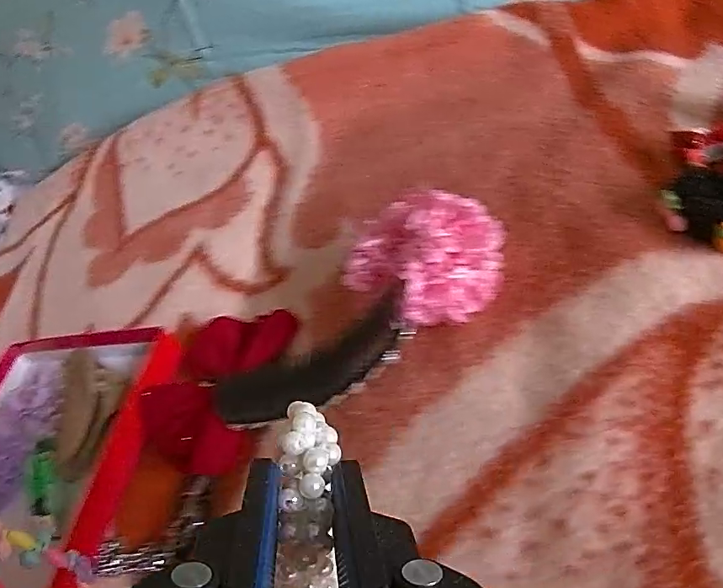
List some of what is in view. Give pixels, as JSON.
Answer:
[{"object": "white pearl bracelet", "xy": [310, 450]}]

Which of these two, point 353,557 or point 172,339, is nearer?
point 353,557

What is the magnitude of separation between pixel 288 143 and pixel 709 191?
1.234 ft

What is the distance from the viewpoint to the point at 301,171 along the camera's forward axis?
0.465 metres

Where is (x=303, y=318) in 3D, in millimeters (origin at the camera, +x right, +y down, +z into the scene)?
(-40, 16, 355)

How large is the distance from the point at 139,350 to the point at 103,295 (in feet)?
0.421

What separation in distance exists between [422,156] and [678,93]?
214mm

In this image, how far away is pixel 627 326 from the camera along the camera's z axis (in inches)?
8.76

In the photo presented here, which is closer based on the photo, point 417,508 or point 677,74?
point 417,508

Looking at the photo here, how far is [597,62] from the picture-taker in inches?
15.18

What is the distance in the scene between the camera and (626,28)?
392mm

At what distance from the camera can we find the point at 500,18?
0.438m

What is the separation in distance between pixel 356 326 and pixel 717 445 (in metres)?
0.195

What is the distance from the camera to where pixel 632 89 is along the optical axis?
33.8 centimetres

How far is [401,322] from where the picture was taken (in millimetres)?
260

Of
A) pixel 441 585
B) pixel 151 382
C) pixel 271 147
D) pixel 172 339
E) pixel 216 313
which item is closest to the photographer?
pixel 441 585

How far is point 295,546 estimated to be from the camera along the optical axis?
111mm

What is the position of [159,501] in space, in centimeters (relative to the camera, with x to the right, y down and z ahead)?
(-12.5, 13.0, 28.9)
